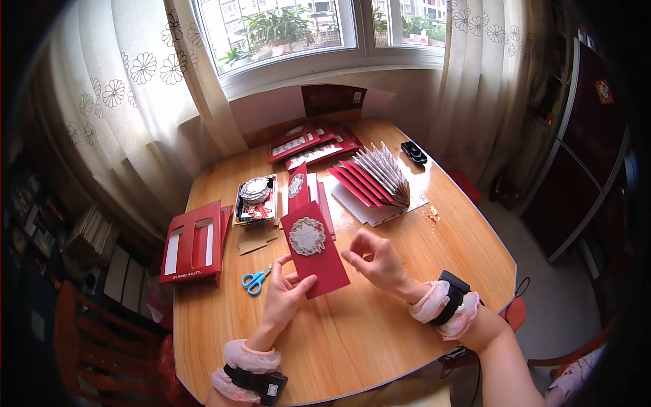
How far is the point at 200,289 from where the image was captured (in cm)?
42.8

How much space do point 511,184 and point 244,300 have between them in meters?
2.13

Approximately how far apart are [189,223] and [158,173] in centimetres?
42.9

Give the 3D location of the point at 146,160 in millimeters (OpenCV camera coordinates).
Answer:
(-719, -176, 615)

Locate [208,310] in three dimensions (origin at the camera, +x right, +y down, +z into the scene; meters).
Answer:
(-0.257, 0.245, 0.377)

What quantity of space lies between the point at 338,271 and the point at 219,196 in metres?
0.48

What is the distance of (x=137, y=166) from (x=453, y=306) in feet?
3.53

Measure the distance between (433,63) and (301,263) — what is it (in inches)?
41.76

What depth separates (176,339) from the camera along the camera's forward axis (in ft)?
1.06

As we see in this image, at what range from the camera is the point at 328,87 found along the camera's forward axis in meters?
0.70

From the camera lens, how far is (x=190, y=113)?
0.61m

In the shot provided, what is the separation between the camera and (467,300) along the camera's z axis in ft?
0.86

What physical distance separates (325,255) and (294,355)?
0.670ft

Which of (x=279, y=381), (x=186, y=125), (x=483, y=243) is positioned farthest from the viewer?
(x=186, y=125)

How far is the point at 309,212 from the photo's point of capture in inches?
15.96

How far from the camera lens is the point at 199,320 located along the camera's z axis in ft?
1.18

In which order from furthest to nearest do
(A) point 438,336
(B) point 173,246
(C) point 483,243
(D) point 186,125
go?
1. (D) point 186,125
2. (B) point 173,246
3. (C) point 483,243
4. (A) point 438,336

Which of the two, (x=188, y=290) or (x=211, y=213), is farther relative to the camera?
(x=211, y=213)

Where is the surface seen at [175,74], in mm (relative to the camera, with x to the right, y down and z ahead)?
(-517, -457, 497)

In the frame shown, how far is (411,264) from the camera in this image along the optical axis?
400 mm

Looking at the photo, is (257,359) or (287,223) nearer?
(257,359)

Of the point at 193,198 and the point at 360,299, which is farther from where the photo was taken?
the point at 193,198

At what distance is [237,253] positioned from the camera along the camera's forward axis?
0.48 metres
